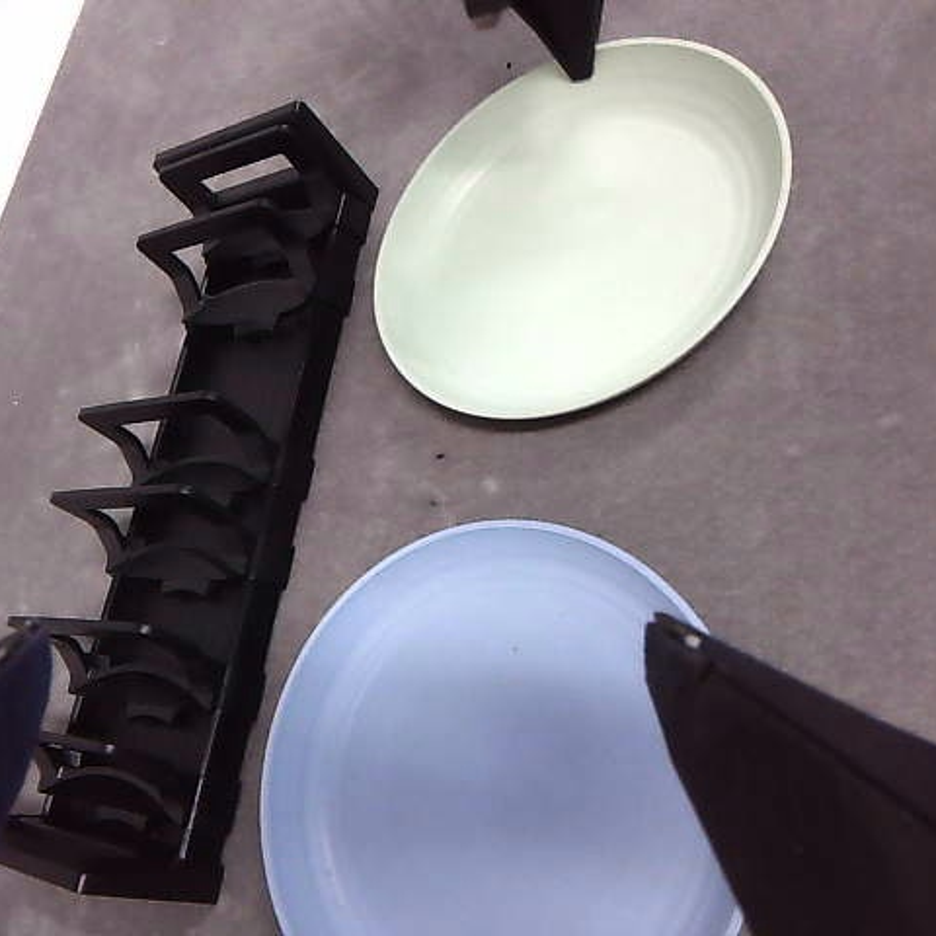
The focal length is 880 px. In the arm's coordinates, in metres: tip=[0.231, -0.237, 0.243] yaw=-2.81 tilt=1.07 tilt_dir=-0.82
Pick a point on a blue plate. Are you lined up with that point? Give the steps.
Blue plate: pixel (472, 779)
Going straight down, the gripper lands at: (772, 856)
Gap right in the image: about -0.102 m
Gap up in the image: about 0.036 m
Image right, in the arm's axes = (cos(yaw), sin(yaw)) = (cos(-2.81), sin(-2.81)) = (-0.946, -0.326)
Image up, in the arm's axes = (-sin(yaw), cos(yaw)) = (0.326, -0.946)
Move = gap right * image right + gap up * image up = -0.102 * (-0.946, -0.326) + 0.036 * (0.326, -0.946) = (0.108, -0.001) m
Goal = tip + move = (0.231, -0.237) + (0.108, -0.001) = (0.339, -0.238) m
Length of the move = sqrt(0.108^2 + (-0.001)^2) = 0.108 m
Lined up (within 0.02 m)? 0.108 >= 0.02, so no
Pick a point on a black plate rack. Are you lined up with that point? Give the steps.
Black plate rack: pixel (164, 673)
Going straight down, the gripper lands at: (772, 856)
Gap right in the image: about -0.246 m
Gap up in the image: about 0.099 m
Image right, in the arm's axes = (cos(yaw), sin(yaw)) = (cos(-2.81), sin(-2.81)) = (-0.946, -0.326)
Image up, in the arm's axes = (-sin(yaw), cos(yaw)) = (0.326, -0.946)
Move = gap right * image right + gap up * image up = -0.246 * (-0.946, -0.326) + 0.099 * (0.326, -0.946) = (0.265, -0.013) m
Goal = tip + move = (0.231, -0.237) + (0.265, -0.013) = (0.496, -0.250) m
Length of the move = sqrt(0.265^2 + (-0.013)^2) = 0.265 m
Lined up (within 0.02 m)? 0.265 >= 0.02, so no
